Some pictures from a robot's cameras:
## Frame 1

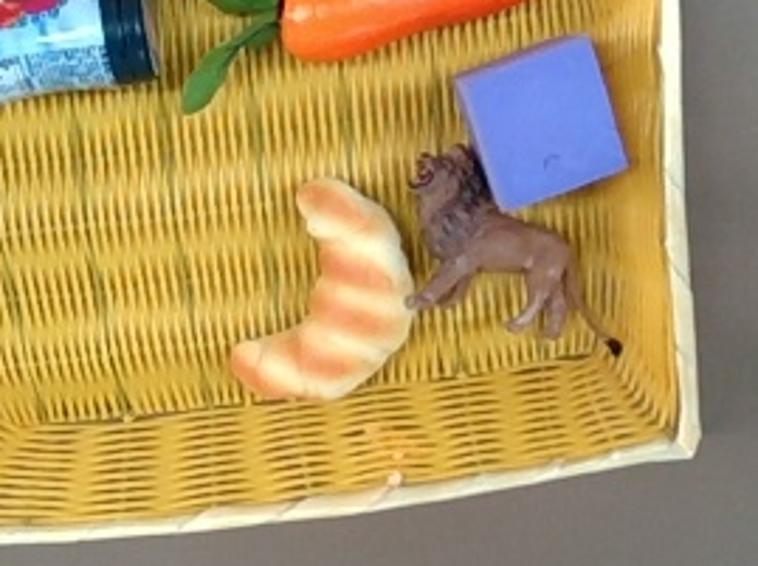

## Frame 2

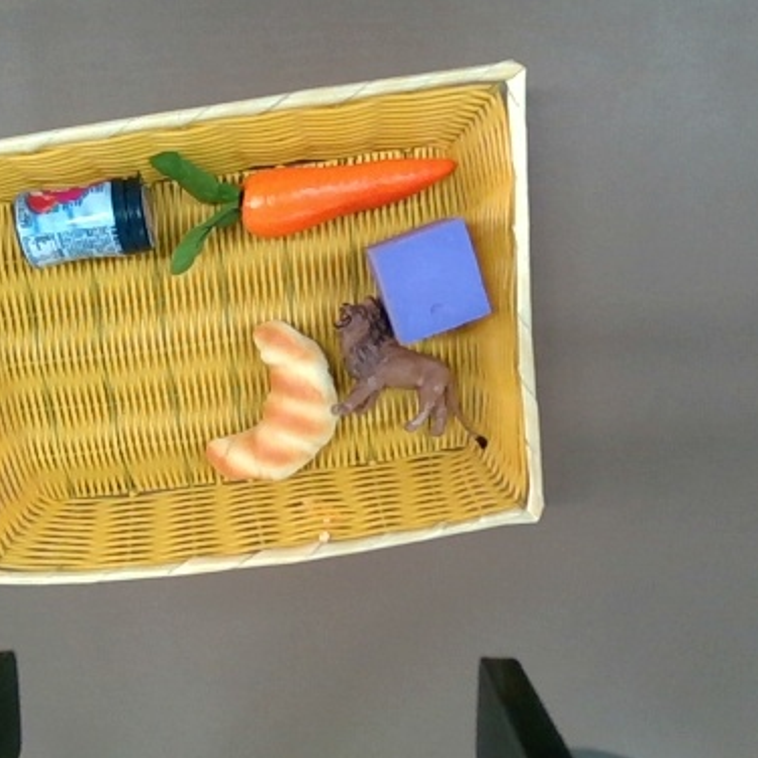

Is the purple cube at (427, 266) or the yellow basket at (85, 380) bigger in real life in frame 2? yellow basket
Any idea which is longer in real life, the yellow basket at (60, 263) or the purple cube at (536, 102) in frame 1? yellow basket
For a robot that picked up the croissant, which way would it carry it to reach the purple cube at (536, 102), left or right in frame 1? right
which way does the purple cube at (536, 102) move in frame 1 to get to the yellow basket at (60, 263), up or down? down
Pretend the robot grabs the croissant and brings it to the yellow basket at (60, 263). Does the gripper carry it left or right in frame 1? left
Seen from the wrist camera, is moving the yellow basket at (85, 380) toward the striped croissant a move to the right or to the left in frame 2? right
